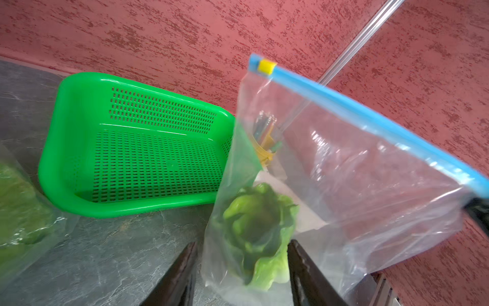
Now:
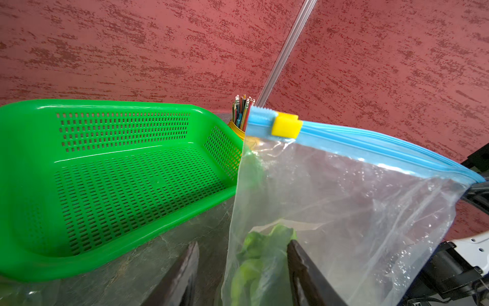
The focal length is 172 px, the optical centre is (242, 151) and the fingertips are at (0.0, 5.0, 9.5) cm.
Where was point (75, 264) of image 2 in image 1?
[92, 208]
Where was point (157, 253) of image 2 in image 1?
[153, 225]
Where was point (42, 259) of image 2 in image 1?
[72, 196]
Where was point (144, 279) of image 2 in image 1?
[138, 242]
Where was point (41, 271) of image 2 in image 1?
[70, 205]
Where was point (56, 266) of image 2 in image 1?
[79, 205]
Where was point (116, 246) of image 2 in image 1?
[124, 207]
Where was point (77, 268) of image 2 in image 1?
[93, 212]
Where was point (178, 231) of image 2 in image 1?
[176, 213]
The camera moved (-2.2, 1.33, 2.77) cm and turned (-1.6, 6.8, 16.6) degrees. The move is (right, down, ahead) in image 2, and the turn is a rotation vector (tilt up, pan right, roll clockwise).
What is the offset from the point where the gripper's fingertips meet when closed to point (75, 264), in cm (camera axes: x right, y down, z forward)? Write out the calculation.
In image 1: (92, 208)
Lens distortion: small
Without the rotation = (92, 208) rotated by (1.6, -6.8, -16.6) degrees = (80, 256)
Shift in y = 256 - 264 = -8 px, too small to triangulate
Depth by eye ≈ 14.9 cm
Right of the camera ≈ -14.6 cm
Down from the camera ≈ 9.1 cm
From the fingertips = (right, down, depth) - fingertips = (-14.6, 9.1, 14.9) - (0.0, 5.0, 9.5) = (-14.6, 4.1, 5.4) cm
Would the fingertips close on that exact spot? no
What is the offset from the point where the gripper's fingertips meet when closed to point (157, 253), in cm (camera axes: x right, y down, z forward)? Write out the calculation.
In image 1: (153, 225)
Lens distortion: small
Without the rotation = (153, 225) rotated by (1.6, -6.8, -16.6) degrees = (153, 250)
Shift in x = 153 - 157 = -4 px, too small to triangulate
Depth by eye ≈ 26.7 cm
Right of the camera ≈ -13.3 cm
Down from the camera ≈ 14.9 cm
From the fingertips = (right, down, depth) - fingertips = (-13.3, 14.9, 26.7) - (0.0, 5.0, 9.5) = (-13.3, 9.9, 17.2) cm
Would the fingertips close on that exact spot? no
